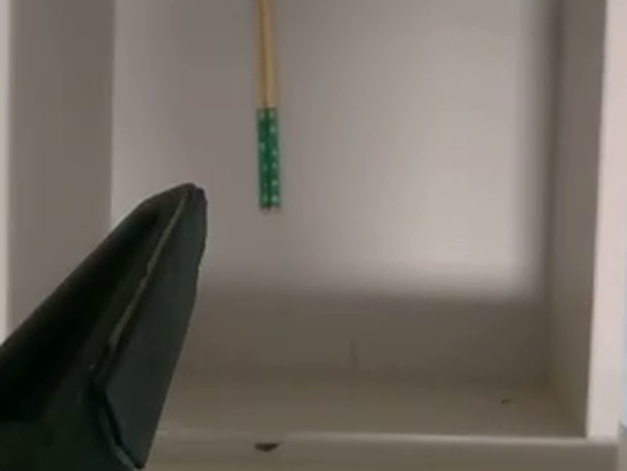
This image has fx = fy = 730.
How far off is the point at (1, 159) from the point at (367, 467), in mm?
around 233mm
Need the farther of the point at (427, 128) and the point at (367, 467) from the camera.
the point at (427, 128)
